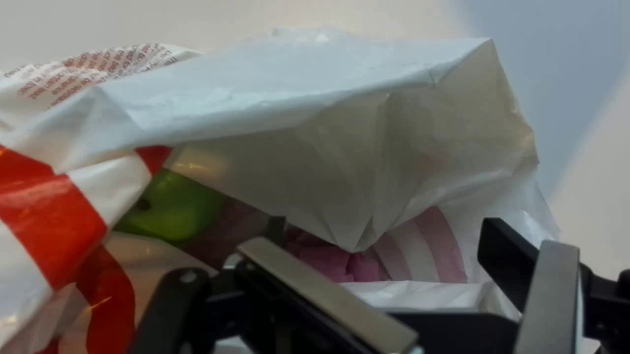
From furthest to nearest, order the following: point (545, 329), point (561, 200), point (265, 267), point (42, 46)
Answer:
point (561, 200), point (42, 46), point (265, 267), point (545, 329)

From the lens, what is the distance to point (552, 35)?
10.07 inches

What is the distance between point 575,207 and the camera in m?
0.29

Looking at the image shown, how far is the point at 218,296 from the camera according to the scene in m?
0.10

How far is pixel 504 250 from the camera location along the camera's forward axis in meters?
0.14

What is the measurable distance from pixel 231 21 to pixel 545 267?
0.732 ft

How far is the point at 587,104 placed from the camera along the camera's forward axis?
0.27 metres

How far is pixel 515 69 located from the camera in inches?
10.23

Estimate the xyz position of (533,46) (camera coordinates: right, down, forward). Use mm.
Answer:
(155, -94, 257)

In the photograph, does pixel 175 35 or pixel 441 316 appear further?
pixel 175 35

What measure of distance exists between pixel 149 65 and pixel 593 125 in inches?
12.38

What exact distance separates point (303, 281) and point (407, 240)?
192 mm

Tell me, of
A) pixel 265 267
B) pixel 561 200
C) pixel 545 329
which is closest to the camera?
pixel 545 329

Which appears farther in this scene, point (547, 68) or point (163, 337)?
point (547, 68)

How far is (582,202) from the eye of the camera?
0.29 metres

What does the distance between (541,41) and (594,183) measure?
0.404 feet

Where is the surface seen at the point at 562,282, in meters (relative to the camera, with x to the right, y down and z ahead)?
(0.068, 0.029, 0.099)

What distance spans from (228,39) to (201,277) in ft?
0.62

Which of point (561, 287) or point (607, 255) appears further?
point (607, 255)

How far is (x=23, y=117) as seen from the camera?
0.656ft

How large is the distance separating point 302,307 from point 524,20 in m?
0.26

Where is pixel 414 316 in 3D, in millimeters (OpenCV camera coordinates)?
(25, 35, 91)

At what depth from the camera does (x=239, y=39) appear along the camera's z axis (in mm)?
243
